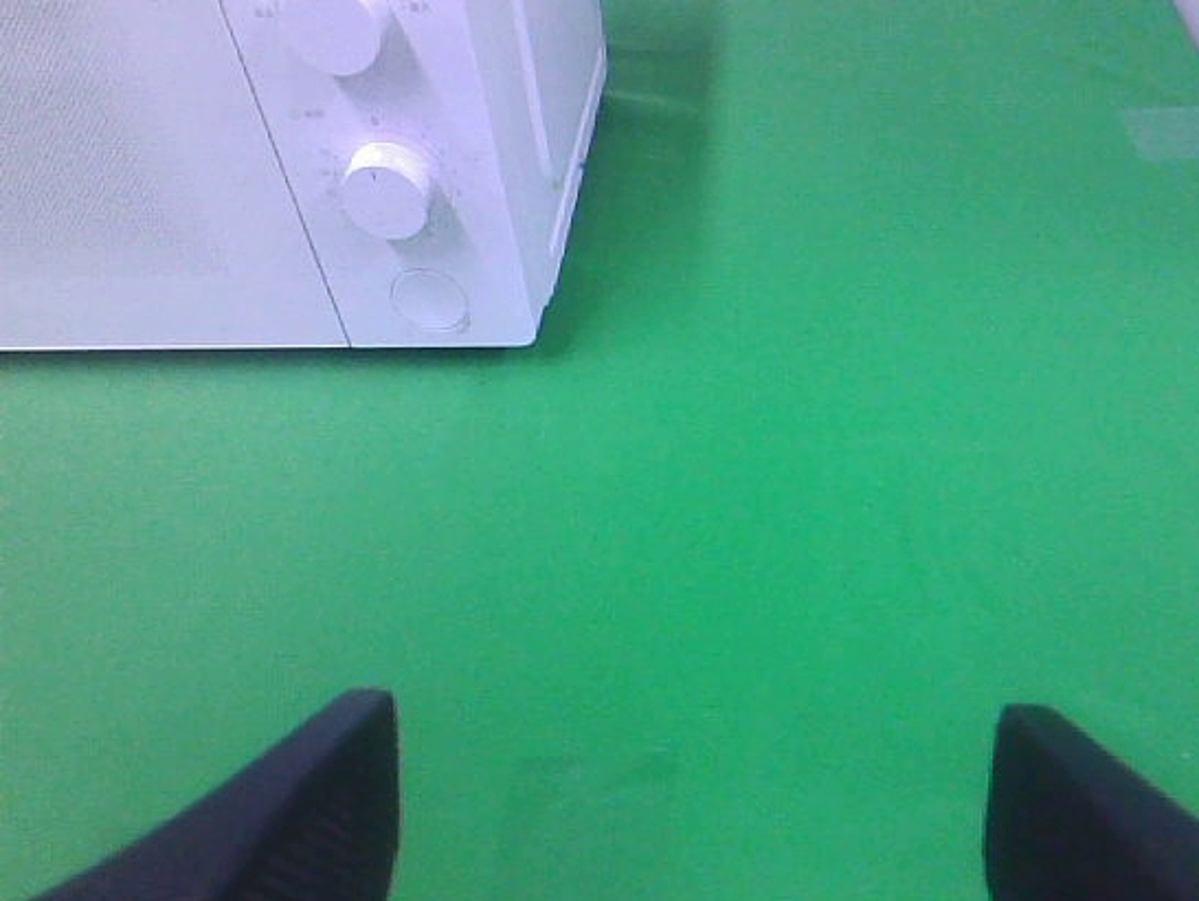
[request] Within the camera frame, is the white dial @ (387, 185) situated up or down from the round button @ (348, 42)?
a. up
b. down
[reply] b. down
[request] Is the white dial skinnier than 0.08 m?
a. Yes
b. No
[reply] a. Yes
